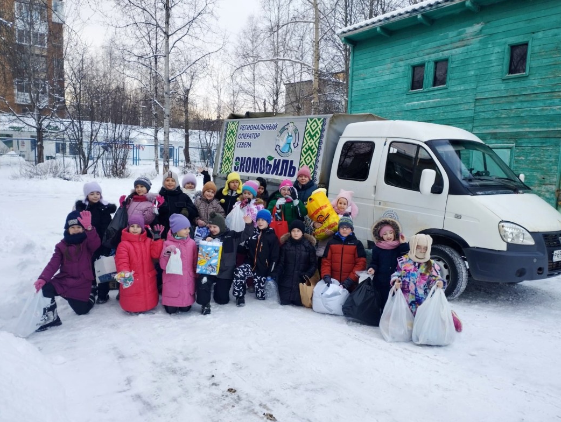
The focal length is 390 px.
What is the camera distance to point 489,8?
10131 millimetres

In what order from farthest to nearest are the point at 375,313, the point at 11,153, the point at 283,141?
the point at 11,153 > the point at 283,141 > the point at 375,313

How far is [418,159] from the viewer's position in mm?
5301

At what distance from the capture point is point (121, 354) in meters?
3.43

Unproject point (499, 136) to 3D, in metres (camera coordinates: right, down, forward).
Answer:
(5.59, -1.89, 9.98)

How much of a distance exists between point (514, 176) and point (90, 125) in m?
19.6

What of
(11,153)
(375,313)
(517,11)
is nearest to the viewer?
(375,313)

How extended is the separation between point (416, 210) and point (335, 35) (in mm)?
15835

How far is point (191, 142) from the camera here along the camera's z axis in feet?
136

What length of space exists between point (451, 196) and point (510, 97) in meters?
6.60

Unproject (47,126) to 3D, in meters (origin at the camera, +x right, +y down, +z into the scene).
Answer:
(-12.69, -4.59, 21.29)

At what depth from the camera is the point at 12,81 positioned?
50.1ft

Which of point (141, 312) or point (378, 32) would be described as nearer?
point (141, 312)

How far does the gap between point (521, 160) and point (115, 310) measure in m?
9.65

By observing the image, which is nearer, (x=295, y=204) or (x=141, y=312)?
(x=141, y=312)

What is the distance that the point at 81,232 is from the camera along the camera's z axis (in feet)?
14.0

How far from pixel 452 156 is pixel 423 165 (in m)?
0.37

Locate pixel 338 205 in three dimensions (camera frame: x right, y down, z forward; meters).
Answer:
(0.78, -0.07, 5.26)

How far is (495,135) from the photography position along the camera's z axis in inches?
396

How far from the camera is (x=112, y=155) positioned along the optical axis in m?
19.9

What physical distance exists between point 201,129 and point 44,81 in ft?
53.4

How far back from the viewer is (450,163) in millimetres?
5052

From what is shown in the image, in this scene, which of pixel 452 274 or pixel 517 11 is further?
pixel 517 11
